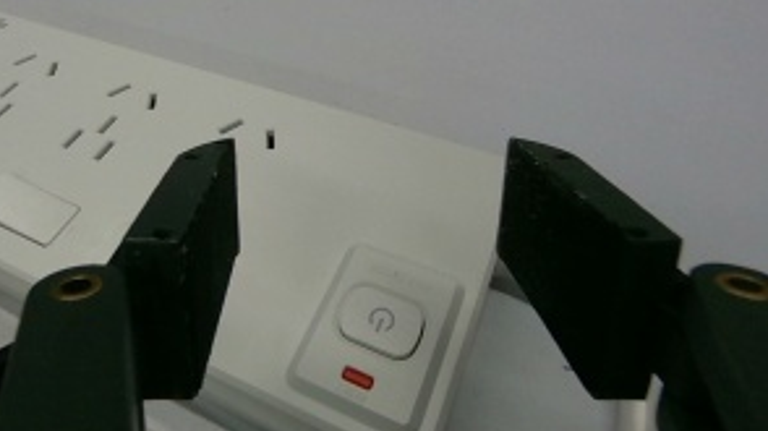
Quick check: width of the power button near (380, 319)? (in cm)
1.8 cm
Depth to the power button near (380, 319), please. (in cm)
12.6 cm
